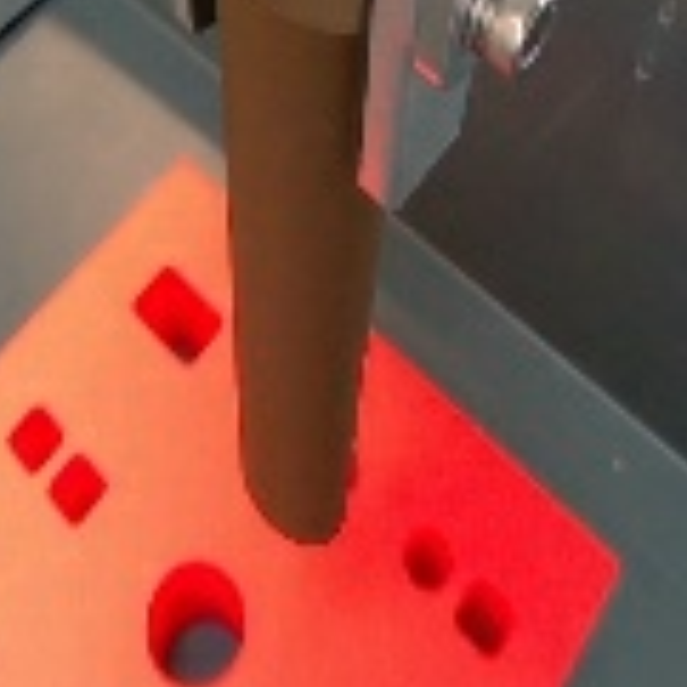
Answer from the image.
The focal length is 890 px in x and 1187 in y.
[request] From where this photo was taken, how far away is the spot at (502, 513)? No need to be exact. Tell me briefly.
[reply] The camera is 35 centimetres from the spot at (502, 513).
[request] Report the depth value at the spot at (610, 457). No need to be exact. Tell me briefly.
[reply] It's about 42 centimetres away.
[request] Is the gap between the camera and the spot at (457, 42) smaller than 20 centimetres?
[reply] yes
